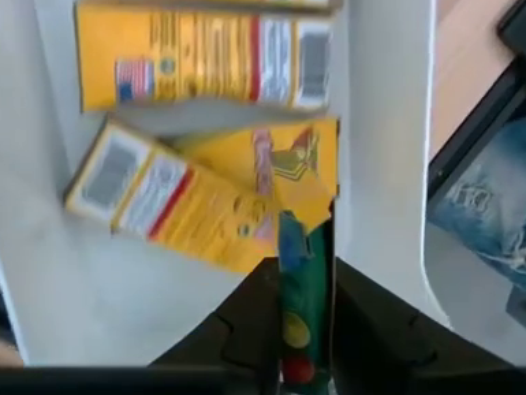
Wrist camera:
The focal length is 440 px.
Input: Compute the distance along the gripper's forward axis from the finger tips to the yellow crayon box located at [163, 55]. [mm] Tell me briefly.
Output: 68 millimetres forward.
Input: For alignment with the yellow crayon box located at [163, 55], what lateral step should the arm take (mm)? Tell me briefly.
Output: About 44 millimetres left, I think.
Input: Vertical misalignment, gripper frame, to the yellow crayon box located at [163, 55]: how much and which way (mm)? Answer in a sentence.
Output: I'd say 48 millimetres up.
